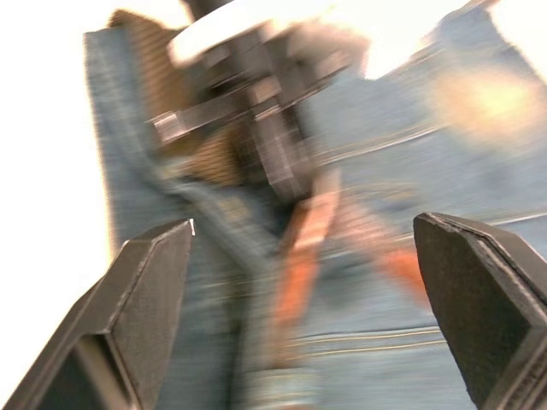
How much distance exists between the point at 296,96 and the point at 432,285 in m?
0.09

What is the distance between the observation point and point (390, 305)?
0.17m

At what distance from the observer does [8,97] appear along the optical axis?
0.18m

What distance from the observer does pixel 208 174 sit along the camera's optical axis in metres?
0.17

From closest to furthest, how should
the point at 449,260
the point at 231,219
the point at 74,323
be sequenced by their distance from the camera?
the point at 74,323, the point at 449,260, the point at 231,219

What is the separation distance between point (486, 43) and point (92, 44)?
37.9 centimetres

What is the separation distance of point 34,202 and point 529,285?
0.630 ft

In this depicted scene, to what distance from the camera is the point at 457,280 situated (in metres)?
0.08

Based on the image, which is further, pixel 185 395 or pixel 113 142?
pixel 113 142

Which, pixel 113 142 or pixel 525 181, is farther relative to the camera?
pixel 525 181

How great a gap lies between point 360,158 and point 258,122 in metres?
0.10

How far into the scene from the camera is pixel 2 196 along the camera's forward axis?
15.8 centimetres

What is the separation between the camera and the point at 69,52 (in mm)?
209

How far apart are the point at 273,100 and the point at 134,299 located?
100 mm

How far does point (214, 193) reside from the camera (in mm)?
170

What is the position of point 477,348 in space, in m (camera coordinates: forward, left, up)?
(0.070, -0.043, -0.031)

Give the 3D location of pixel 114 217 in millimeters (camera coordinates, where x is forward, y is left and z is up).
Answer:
(165, 79, -7)

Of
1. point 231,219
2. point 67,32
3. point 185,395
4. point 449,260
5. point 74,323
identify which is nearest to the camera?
point 74,323

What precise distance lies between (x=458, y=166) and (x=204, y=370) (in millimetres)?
216

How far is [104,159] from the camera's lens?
0.18 metres

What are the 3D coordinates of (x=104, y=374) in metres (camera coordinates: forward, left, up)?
(0.060, 0.031, -0.031)

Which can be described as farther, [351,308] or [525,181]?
[525,181]

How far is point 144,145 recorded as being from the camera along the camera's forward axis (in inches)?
6.84
